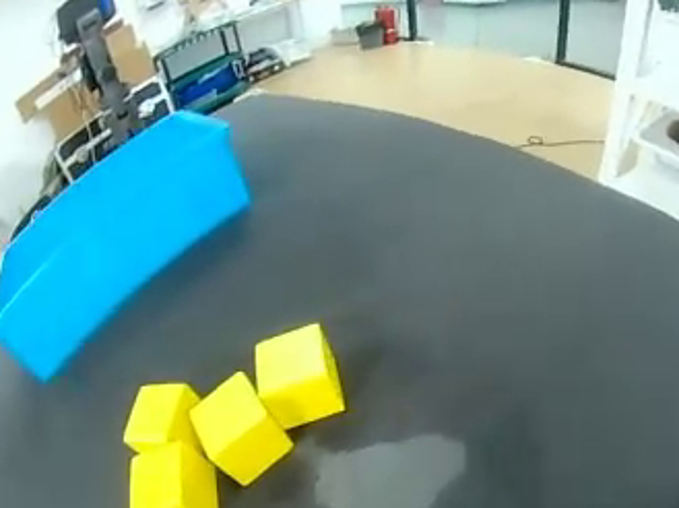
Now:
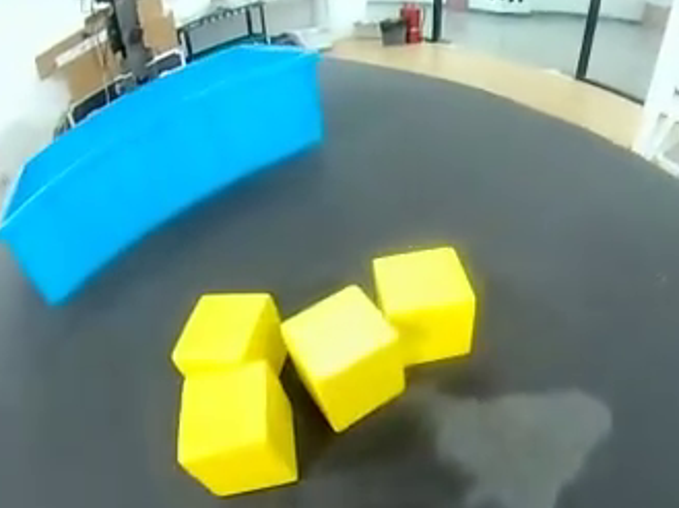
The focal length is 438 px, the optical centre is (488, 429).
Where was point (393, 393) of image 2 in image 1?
[283, 451]
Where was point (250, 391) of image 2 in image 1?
[171, 465]
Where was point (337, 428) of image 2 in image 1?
[243, 483]
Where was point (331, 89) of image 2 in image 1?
[265, 143]
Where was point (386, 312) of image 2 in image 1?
[260, 393]
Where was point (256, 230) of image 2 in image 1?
[193, 305]
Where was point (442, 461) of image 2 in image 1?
[317, 506]
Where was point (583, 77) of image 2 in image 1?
[562, 61]
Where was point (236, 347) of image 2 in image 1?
[162, 431]
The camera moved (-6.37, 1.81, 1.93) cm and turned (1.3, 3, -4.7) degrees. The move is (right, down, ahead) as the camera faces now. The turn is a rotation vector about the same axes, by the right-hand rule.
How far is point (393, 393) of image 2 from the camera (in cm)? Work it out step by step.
Same point in image 1: (283, 451)
Lens distortion: too large to triangulate
Depth ≈ 14.6 cm
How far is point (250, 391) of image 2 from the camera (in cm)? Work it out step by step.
Same point in image 1: (171, 465)
Lens distortion: too large to triangulate
Depth ≈ 11.2 cm
